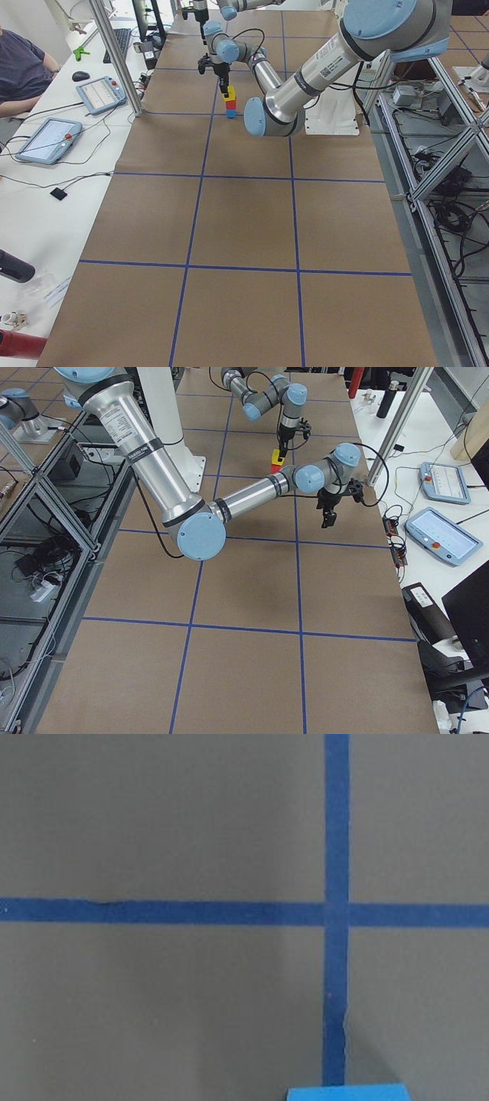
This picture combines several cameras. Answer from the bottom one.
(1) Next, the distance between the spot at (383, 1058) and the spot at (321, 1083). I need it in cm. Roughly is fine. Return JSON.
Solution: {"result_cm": 3}
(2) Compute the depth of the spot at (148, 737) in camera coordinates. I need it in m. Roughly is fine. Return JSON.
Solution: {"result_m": 0.27}
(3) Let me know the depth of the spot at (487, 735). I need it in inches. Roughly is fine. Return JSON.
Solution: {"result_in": 10}
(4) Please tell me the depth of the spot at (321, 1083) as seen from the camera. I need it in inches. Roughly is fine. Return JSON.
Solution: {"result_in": 11}
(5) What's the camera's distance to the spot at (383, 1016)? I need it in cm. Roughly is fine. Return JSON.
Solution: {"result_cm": 28}
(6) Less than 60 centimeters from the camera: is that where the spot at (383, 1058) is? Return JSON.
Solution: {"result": true}
